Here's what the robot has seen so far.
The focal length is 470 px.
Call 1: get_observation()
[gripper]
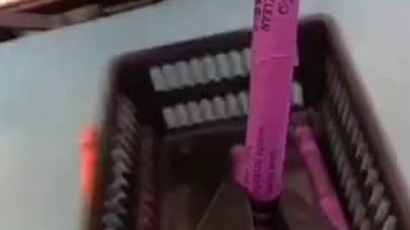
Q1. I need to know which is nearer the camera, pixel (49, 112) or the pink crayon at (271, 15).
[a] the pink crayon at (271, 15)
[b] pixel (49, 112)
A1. a

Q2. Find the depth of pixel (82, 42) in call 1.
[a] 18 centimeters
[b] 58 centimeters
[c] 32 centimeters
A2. c

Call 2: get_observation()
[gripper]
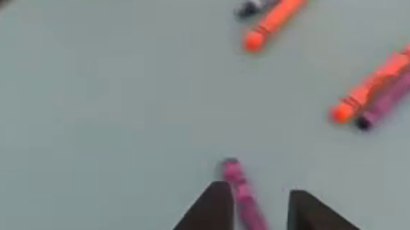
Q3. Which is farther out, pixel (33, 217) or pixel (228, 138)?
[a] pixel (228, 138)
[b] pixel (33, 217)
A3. a

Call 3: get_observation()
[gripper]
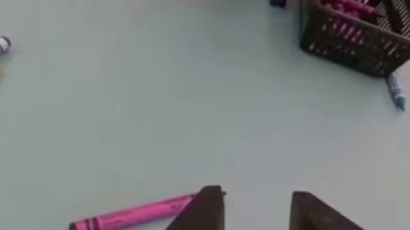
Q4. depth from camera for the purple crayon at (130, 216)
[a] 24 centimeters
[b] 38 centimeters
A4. a

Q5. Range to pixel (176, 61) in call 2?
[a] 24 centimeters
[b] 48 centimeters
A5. a

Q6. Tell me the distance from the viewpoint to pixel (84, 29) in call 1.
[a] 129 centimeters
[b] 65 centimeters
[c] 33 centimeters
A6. c

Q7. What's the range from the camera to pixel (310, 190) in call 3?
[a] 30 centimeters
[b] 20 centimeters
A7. a

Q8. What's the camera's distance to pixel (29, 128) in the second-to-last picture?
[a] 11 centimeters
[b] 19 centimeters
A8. b

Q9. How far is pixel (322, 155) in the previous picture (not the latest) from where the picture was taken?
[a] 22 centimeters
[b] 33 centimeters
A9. a

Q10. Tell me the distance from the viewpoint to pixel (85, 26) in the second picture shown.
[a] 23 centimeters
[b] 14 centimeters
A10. a

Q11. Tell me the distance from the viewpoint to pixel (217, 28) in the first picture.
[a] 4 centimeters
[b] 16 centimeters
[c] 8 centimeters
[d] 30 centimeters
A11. d

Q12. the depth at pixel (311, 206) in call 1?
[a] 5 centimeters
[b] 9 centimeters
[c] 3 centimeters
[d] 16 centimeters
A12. b

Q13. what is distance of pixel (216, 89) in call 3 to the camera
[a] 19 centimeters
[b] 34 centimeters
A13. b

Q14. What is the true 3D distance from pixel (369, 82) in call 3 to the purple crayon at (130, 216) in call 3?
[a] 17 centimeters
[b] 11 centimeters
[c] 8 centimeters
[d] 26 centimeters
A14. d

